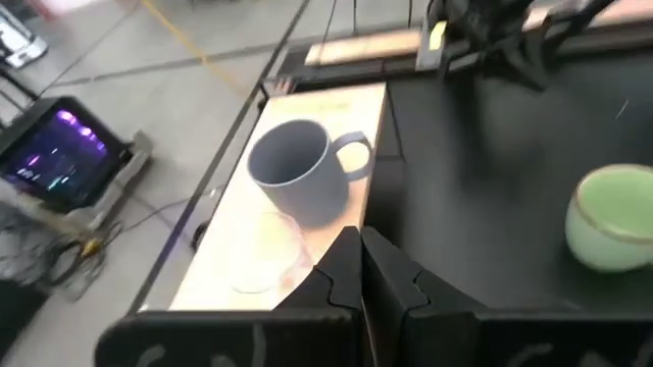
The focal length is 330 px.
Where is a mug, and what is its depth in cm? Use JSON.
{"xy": [608, 229], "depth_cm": 31.4}
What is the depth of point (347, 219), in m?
0.364
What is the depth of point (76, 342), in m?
1.610
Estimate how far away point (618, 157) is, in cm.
45.5
